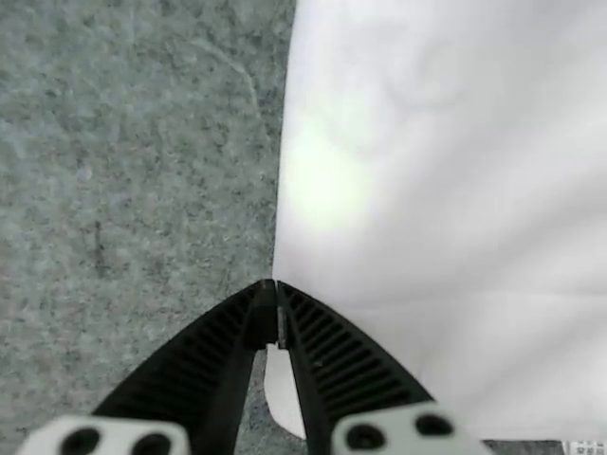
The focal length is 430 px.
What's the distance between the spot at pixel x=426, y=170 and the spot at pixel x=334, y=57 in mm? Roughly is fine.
43 millimetres.
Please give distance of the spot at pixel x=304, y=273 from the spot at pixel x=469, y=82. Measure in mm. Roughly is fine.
74 millimetres.
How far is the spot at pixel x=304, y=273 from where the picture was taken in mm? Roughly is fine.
134 millimetres.
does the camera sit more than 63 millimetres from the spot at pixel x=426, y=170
Yes.
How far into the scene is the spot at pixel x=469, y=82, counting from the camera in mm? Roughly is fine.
126 millimetres.
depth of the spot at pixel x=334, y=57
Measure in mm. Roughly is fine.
124 millimetres.
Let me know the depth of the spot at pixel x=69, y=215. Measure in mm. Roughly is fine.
133 millimetres.
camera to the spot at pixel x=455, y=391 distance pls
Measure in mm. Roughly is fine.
141 millimetres.
